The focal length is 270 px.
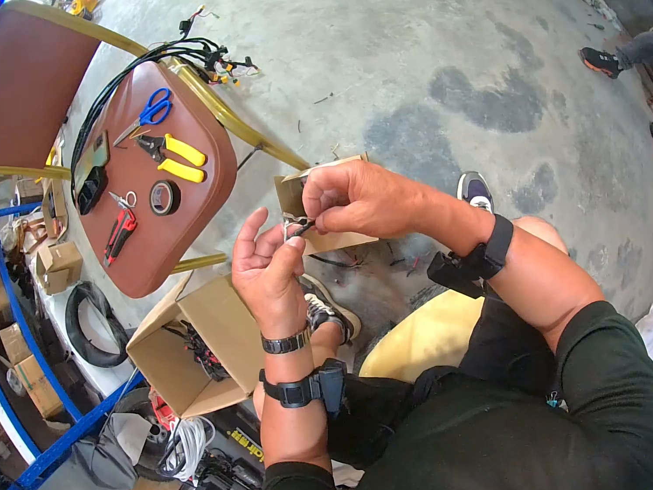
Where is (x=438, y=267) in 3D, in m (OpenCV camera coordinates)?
(0.124, 0.025, 0.279)

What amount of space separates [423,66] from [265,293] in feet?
2.551

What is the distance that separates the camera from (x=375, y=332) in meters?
0.808

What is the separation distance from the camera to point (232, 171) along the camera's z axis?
1.246 ft

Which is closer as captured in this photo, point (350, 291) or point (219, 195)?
point (219, 195)

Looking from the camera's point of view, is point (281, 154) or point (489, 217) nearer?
point (489, 217)

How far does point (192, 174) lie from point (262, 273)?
0.184 m

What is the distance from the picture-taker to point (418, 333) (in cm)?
50.1

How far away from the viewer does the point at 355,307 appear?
0.810m

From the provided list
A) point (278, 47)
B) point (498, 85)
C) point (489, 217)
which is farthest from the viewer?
point (278, 47)

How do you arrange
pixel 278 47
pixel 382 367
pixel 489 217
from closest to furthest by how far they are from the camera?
1. pixel 489 217
2. pixel 382 367
3. pixel 278 47

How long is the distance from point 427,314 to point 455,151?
0.469 m

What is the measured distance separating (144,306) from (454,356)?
1.165m

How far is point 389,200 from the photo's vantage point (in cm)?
23.5

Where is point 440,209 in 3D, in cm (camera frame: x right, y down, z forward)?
(10.4, -3.3, 22.9)

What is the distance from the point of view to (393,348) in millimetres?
517

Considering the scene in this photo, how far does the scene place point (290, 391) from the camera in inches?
11.25

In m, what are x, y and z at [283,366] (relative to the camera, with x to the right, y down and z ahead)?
(-0.051, 0.143, 0.292)

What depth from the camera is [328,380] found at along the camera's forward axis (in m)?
0.299

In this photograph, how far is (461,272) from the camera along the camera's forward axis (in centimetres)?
26.3

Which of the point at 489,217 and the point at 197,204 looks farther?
the point at 197,204

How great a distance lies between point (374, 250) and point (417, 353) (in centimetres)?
35.1

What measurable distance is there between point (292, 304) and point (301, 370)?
89 millimetres
